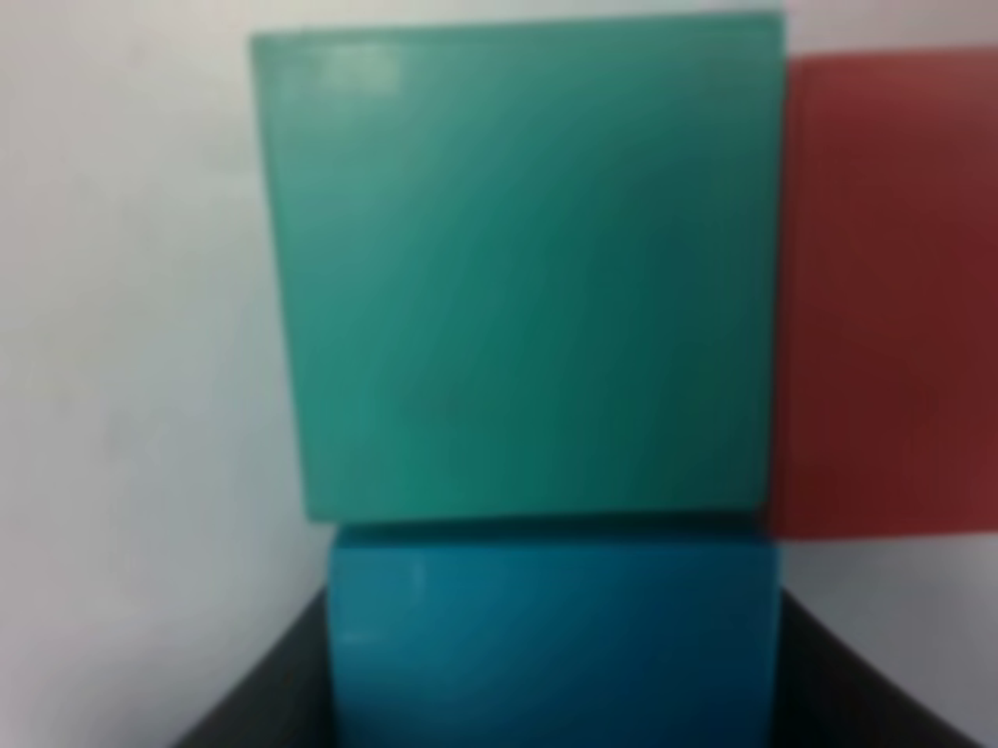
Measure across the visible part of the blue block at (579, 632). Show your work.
True size ≈ 4.2 cm
Edges: (329, 632), (777, 632)
Size in the image = 777 - 329 = 448 px
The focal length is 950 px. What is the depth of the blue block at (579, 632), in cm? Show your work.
Depth = focal length * true size / size in the image = 950 * 4.2 / 448 = 8.9 cm
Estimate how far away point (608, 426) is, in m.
0.080
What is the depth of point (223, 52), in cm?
10.7
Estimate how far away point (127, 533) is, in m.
0.117
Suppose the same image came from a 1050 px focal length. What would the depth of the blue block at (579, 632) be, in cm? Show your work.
Depth = focal length * true size / size in the image = 1050 * 4.2 / 448 = 9.8 cm
